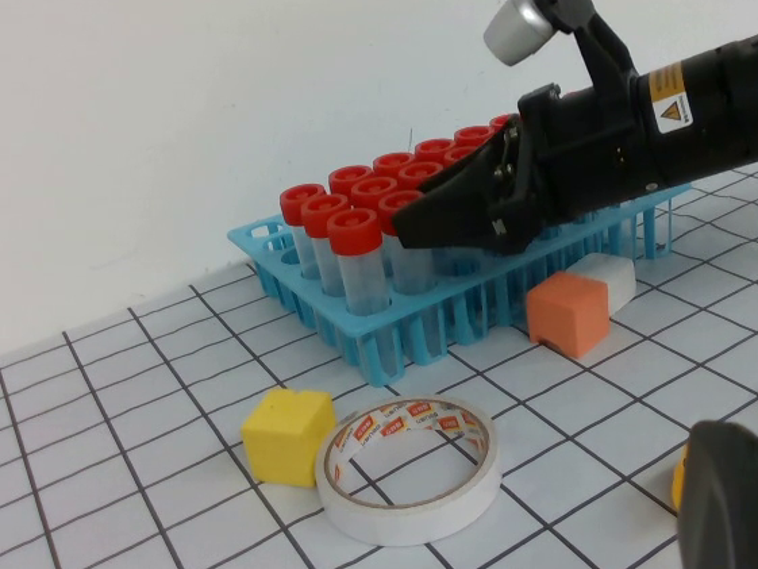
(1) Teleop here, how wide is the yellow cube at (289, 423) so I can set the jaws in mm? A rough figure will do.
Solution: about 41 mm
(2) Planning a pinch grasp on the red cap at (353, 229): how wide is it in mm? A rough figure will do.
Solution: about 29 mm
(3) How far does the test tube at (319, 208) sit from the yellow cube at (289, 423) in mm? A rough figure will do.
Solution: about 135 mm
